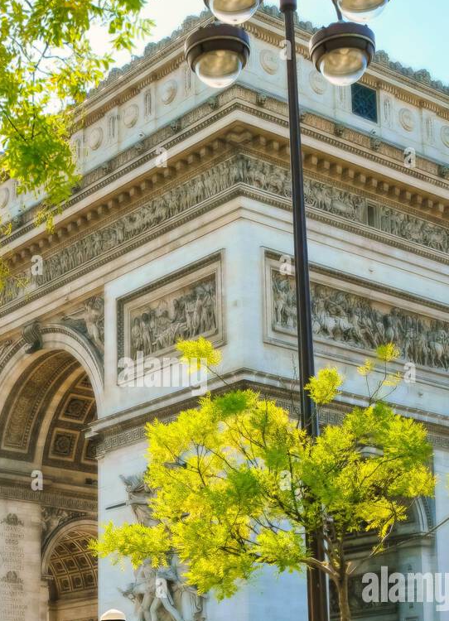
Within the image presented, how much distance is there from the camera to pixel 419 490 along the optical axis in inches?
519

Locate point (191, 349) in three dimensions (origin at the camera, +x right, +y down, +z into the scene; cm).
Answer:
(-37, 45, 1494)

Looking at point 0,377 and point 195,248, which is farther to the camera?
point 0,377

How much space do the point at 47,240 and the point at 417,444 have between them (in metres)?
26.7

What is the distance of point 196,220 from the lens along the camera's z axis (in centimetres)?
3275

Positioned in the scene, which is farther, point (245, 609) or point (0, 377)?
point (0, 377)

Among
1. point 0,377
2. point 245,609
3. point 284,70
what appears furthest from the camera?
point 0,377

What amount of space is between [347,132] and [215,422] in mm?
21274

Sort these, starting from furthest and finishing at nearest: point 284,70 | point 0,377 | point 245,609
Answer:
point 0,377 > point 284,70 > point 245,609

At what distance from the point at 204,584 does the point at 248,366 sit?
1688cm

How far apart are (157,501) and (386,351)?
3106 mm

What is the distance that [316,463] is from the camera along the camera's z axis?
12.7m

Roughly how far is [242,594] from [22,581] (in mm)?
13118

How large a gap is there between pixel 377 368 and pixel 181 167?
24.0ft

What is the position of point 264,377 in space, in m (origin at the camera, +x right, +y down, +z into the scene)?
(0.92, 1.55, 29.89)

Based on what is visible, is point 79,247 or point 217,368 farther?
point 79,247

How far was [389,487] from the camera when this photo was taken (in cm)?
1312

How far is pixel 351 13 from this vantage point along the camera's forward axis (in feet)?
44.2

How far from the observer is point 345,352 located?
108ft

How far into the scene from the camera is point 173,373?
32109 millimetres

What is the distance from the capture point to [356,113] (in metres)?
36.0

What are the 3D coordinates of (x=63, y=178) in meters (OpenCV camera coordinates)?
(-1.67, -1.36, 13.57)

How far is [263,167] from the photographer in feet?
107
